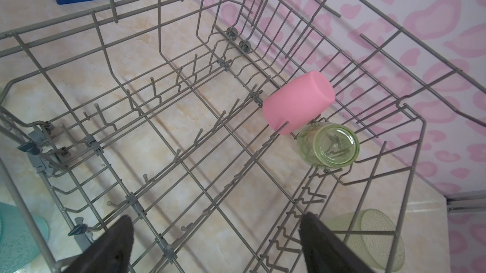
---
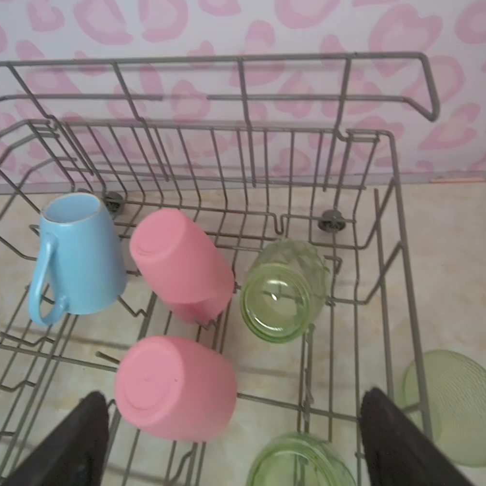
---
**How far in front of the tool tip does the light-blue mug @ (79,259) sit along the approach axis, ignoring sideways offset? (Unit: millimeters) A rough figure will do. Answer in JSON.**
{"result_mm": 213}

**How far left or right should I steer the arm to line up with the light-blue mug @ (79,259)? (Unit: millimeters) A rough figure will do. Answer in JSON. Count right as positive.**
{"right_mm": -146}

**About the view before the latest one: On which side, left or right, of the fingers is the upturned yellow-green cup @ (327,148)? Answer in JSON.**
{"result": "right"}

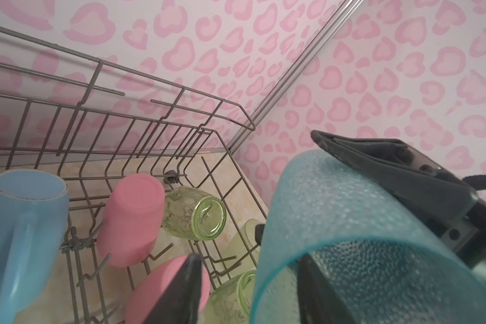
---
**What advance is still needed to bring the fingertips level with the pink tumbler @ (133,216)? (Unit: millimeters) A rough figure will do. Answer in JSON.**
{"result_mm": 146}

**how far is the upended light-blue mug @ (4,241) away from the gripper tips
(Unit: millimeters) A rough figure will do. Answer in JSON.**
{"result_mm": 225}

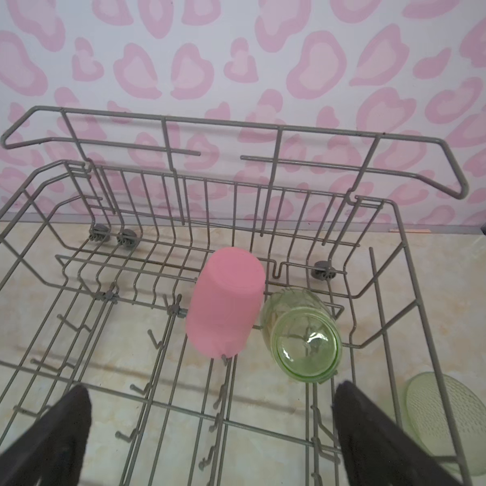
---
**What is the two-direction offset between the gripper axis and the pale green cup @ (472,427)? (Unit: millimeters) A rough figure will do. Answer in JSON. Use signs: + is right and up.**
{"right_mm": 254, "up_mm": -175}

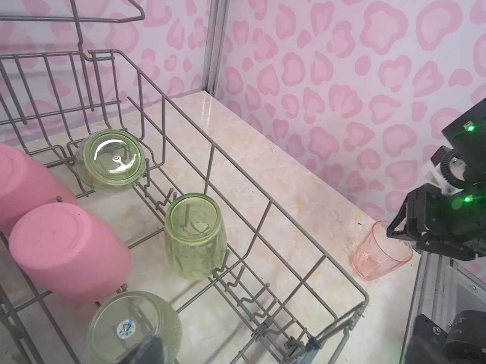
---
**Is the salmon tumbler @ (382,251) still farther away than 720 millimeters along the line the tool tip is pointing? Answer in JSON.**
{"result": false}

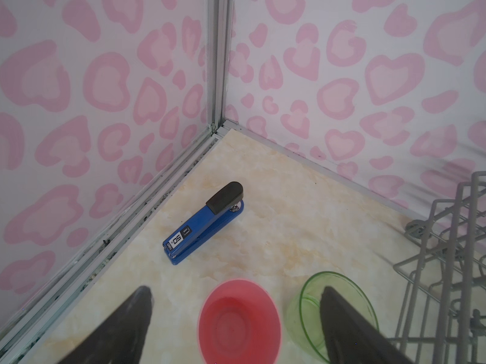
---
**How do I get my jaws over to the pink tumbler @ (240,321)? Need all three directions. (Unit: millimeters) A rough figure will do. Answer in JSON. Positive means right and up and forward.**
{"right_mm": 12, "up_mm": -193, "forward_mm": 105}

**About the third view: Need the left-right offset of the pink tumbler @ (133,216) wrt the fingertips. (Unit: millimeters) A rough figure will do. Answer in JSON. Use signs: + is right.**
{"right_mm": -132}

